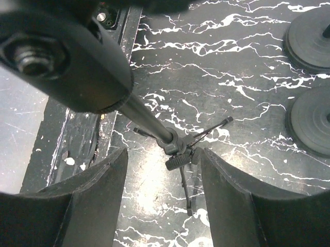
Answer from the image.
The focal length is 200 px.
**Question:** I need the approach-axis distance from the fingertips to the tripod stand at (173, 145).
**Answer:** About 0.7 inches

